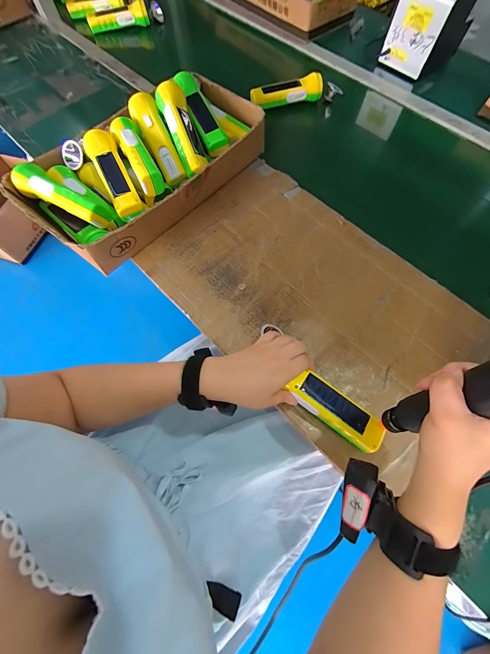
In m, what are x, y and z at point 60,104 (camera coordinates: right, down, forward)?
(-0.430, -0.521, 0.632)

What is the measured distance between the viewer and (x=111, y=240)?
413mm

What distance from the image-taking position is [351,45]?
0.786 m

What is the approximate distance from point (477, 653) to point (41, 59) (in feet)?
6.709

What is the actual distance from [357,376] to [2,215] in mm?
1590

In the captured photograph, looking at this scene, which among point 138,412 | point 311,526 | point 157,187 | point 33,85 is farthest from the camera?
point 33,85

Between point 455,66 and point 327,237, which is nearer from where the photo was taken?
point 327,237

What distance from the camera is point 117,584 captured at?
17.8cm

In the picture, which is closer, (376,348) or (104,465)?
(104,465)

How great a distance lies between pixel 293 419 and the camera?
38.0cm

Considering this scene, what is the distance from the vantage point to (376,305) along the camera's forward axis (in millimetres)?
436

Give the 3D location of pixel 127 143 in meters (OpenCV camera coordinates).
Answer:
(-0.197, -0.310, 0.457)

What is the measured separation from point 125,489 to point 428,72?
1.052 metres

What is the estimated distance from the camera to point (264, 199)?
0.520 metres

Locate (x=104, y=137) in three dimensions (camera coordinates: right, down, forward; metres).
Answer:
(-0.231, -0.314, 0.448)

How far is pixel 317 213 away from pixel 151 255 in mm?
315

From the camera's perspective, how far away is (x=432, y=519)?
0.222m

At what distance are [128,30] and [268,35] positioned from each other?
1.326 ft

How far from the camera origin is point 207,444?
0.404 m

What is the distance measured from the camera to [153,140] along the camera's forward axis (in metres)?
0.477

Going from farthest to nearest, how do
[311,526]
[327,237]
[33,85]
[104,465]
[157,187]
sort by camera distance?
[33,85], [327,237], [157,187], [311,526], [104,465]

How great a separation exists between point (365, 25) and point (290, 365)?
42.43 inches

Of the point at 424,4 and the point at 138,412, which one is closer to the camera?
the point at 138,412
